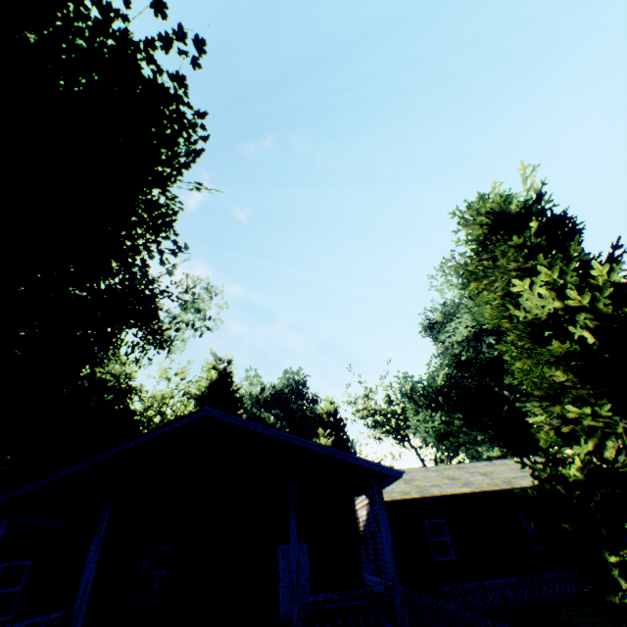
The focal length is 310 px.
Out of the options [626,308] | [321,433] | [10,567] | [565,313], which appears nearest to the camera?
[626,308]

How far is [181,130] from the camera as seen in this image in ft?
45.6

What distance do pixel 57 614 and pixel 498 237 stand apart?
1835 centimetres

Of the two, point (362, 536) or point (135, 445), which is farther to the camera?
point (362, 536)

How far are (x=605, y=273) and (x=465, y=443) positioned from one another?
3372 centimetres

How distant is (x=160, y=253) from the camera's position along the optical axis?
1644 centimetres

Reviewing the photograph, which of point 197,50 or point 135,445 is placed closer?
point 135,445

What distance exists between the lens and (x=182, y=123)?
13648mm

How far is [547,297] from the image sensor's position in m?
7.87

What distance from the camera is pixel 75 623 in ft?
23.2

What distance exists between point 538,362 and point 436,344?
3178 centimetres

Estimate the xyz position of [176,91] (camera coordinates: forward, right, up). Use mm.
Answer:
(14625, -6376, 10352)

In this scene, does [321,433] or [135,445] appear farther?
[321,433]

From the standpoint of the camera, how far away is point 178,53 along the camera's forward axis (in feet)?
48.0

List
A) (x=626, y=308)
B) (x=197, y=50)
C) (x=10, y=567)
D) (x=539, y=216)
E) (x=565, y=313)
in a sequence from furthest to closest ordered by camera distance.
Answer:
(x=10, y=567)
(x=197, y=50)
(x=539, y=216)
(x=565, y=313)
(x=626, y=308)

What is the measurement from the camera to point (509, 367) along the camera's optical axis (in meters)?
8.87

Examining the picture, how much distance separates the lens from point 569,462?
27.3ft

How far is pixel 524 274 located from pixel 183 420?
1127 cm

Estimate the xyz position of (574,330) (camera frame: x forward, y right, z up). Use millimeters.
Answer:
(7160, 5963, -392)

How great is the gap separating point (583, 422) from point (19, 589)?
60.0ft

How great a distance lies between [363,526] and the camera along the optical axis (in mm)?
19141

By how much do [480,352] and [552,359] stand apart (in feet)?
76.4

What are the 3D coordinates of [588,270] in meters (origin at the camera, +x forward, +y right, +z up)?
(8.13, 7.13, 1.11)
